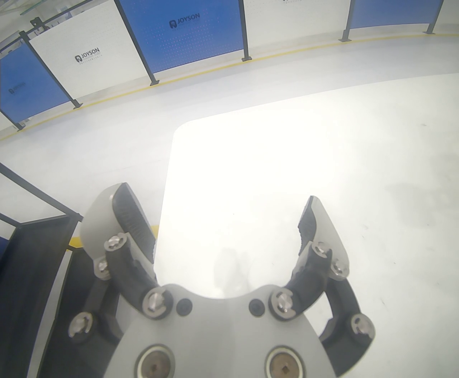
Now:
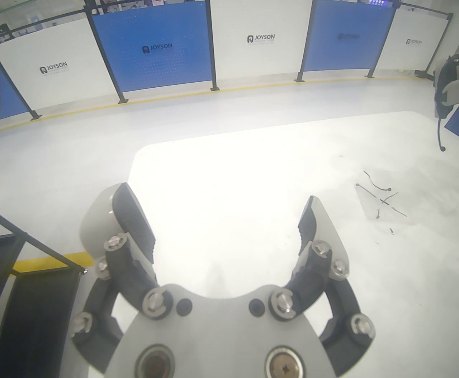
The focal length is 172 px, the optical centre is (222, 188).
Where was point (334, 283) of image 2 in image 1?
on the gripper
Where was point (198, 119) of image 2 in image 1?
[230, 94]
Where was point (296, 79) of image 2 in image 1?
[341, 39]
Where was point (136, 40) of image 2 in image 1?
[162, 15]
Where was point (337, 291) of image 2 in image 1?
on the gripper
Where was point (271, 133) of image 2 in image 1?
[328, 98]
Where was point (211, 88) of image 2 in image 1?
[243, 59]
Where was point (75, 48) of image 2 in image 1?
[104, 33]
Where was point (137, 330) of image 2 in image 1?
on the gripper
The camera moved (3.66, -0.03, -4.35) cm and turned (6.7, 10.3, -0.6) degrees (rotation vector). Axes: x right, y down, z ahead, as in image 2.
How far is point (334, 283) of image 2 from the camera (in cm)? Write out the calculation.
Match in image 1: it moves with the camera, so can't triangulate
Estimated depth ≈ 7.4 cm
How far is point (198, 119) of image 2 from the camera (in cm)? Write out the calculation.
Match in image 1: (230, 94)
Lens distortion: small
Corrected for the turn = (230, 94) rotated by (-6.7, -10.3, 0.6) degrees = (200, 118)
Disparity in x = 200 - 198 = 2 px, too small to triangulate
Estimated depth ≈ 215.6 cm
